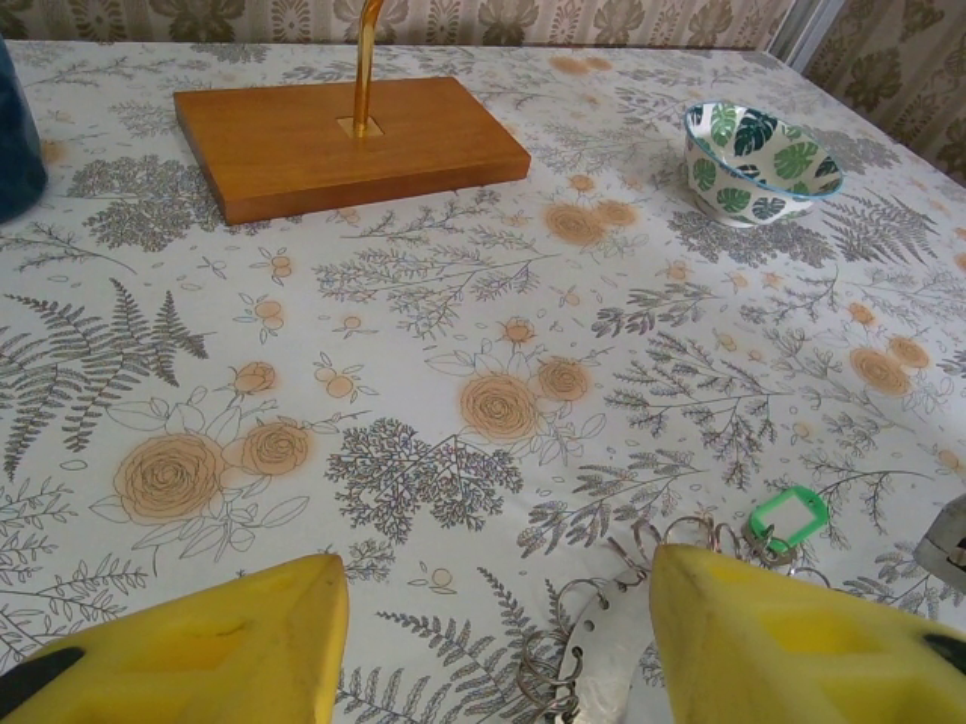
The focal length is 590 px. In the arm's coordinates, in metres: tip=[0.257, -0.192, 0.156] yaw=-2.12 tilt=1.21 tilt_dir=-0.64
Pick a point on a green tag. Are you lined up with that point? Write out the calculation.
Green tag: at (796, 513)
Going straight down, the gripper lands: below the picture
Error right in the picture ≈ 0.182 m
Error up in the picture ≈ 0.102 m
Picture right, in the arm's axes = (cos(yaw), sin(yaw)) = (cos(-2.12), sin(-2.12)) = (-0.522, -0.853)
Picture up, in the arm's axes = (-sin(yaw), cos(yaw)) = (0.853, -0.522)
Move = error right · picture right + error up · picture up = 0.182 · (-0.522, -0.853) + 0.102 · (0.853, -0.522) = (-0.008, -0.208) m
Target = tip + move = (0.257, -0.192) + (-0.008, -0.208) = (0.249, -0.400) m
Length of the move = √((-0.008)² + (-0.208)²) = 0.208 m
Lined up (within 0.02 m)? 0.208 ≥ 0.02, so no
